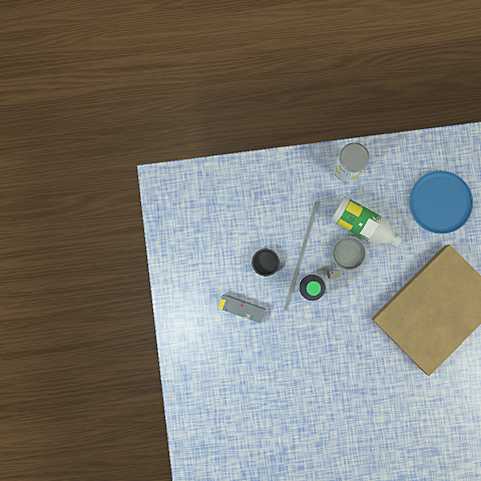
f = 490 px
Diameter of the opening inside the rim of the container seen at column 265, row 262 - 58 mm
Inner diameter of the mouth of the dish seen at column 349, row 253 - 75 mm
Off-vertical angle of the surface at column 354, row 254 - 90 deg
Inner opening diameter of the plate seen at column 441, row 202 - 147 mm
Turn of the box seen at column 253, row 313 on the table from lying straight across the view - 19 deg
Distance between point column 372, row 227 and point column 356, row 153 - 173 mm
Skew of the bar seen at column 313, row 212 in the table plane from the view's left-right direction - 73 deg
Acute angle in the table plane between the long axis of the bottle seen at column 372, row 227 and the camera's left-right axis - 30 deg
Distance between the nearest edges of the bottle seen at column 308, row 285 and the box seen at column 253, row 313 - 89 mm
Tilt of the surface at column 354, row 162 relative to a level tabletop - 0 deg
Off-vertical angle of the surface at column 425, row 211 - 90 deg
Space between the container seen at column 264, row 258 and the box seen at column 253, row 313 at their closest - 71 mm
